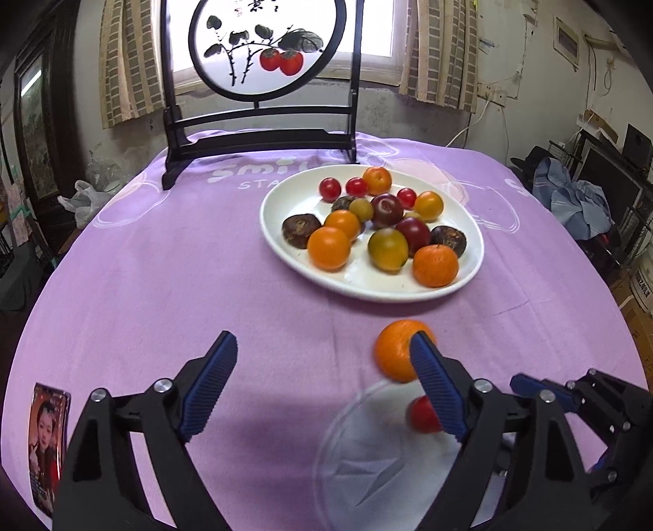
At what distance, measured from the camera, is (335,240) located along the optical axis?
0.714 feet

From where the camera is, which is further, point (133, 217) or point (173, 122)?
point (173, 122)

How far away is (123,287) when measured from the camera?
213 millimetres

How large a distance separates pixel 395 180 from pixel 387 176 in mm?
27

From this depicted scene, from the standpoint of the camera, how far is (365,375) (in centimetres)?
17.3

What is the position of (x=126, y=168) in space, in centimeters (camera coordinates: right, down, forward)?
(-103.0, -52.4, 93.7)

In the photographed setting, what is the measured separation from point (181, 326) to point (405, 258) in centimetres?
21.3

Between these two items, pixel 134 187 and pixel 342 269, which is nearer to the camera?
pixel 342 269

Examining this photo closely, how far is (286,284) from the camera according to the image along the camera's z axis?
0.233 m

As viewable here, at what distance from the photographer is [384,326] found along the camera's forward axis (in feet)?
0.670

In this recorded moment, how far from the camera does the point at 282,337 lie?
0.637ft

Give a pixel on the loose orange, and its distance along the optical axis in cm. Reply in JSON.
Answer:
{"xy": [398, 349], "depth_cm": 15.3}

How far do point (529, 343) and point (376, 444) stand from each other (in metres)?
0.188

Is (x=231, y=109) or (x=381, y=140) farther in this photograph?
(x=231, y=109)

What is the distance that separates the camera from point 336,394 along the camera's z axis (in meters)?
0.163

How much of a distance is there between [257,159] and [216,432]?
441 mm

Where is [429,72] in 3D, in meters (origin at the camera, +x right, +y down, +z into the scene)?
(0.363, -0.670, 0.600)

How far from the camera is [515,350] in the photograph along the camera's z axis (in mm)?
181
